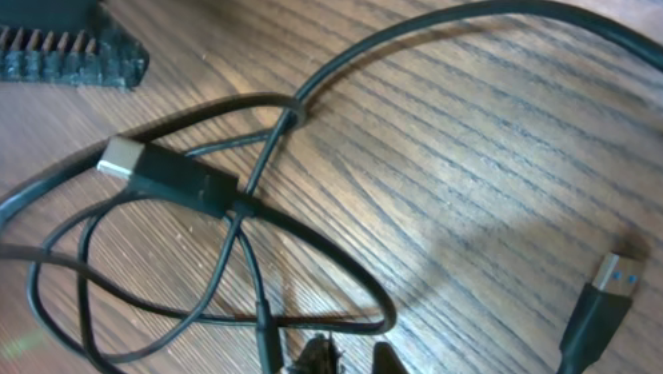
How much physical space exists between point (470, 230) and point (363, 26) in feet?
0.289

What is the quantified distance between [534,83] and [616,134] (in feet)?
0.099

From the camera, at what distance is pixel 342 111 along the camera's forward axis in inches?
7.03

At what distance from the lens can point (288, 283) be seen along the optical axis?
0.204 m

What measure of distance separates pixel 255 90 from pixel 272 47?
0.020 meters

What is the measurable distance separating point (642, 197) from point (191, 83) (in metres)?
0.196

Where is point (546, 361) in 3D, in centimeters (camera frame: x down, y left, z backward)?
(6.3, -7.7, -14.8)

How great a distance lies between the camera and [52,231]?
30.2 cm

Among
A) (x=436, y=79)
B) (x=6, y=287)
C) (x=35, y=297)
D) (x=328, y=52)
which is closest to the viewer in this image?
(x=436, y=79)

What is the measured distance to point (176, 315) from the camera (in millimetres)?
247

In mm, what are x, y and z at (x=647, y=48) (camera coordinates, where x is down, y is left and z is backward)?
(-41, -93, -123)

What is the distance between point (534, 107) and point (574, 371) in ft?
0.290

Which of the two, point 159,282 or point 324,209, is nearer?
point 324,209

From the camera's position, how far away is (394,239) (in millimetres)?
174

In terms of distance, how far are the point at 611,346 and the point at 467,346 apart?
4.9 centimetres

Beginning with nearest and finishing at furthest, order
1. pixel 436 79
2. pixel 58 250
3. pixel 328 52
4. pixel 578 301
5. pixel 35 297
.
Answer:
pixel 578 301 → pixel 436 79 → pixel 328 52 → pixel 58 250 → pixel 35 297

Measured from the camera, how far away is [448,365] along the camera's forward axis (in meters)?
0.167

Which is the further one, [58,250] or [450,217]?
[58,250]

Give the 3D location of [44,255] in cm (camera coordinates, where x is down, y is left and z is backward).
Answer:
(4.8, 19.9, -31.1)

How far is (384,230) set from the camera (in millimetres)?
175

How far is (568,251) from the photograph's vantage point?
14.1 centimetres

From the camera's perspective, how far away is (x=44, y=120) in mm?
289

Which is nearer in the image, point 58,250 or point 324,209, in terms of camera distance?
point 324,209
